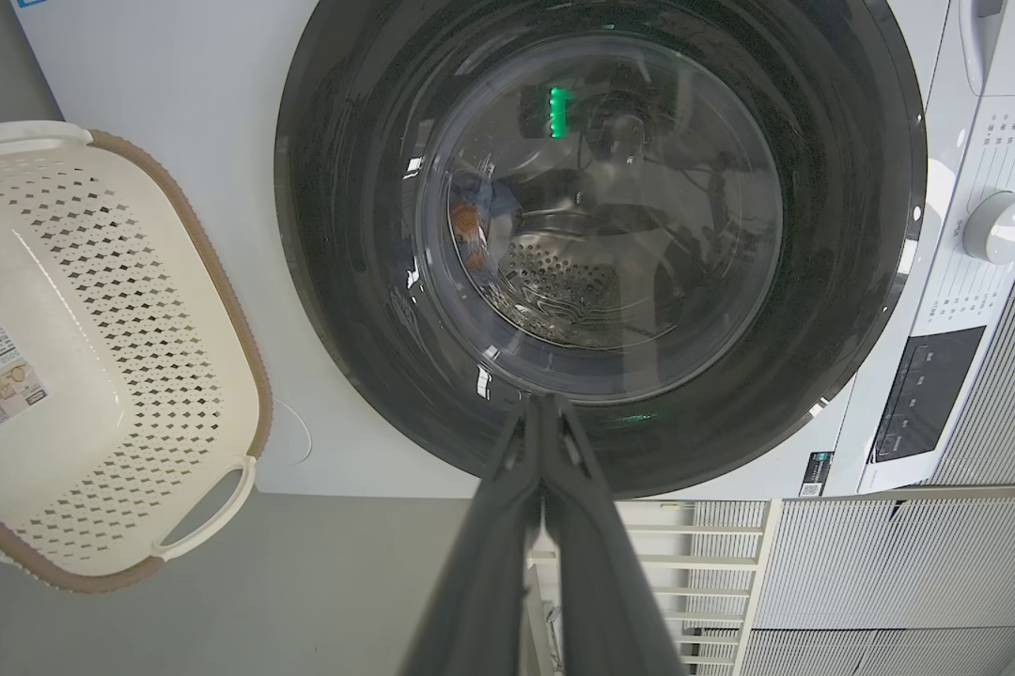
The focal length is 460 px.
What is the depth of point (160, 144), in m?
0.363
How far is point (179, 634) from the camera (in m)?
0.454
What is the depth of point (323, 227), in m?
0.341
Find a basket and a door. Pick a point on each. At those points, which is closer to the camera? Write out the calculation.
Basket: at (95, 376), depth: about 40.2 cm
Door: at (348, 281), depth: about 36.0 cm
Depths: 36.0 < 40.2
Closer: door
